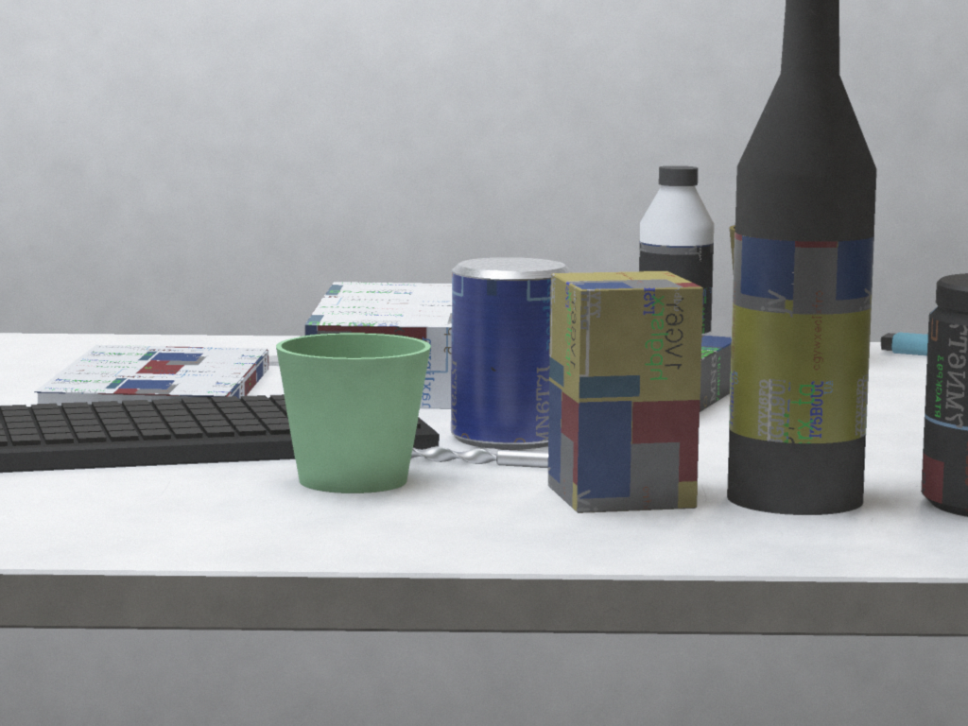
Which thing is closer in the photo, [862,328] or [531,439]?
[862,328]

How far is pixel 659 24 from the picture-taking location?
214.0cm

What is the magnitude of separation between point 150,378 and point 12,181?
0.647 metres

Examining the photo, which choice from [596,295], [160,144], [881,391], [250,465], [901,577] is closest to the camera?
[901,577]

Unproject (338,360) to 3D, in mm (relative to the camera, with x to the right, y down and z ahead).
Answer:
(-80, -1, 1291)

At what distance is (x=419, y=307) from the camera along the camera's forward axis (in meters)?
1.629

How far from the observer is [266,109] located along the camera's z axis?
2151mm

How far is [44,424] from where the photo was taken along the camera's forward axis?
1.411m

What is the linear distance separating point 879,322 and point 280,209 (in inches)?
22.34

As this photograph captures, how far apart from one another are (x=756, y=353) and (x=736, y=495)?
83mm

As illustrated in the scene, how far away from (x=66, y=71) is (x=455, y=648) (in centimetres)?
65.2

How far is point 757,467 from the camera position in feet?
4.210

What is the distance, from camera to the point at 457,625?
1.154 m

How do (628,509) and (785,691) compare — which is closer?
(628,509)

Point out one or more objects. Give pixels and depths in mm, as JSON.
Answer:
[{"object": "box", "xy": [624, 390], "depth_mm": 1270}, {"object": "cup", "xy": [353, 407], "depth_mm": 1300}]

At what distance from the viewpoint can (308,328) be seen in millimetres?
1555

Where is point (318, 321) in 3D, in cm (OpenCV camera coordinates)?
(-11.0, -2.7, 156.2)

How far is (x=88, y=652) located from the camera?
2.239 metres
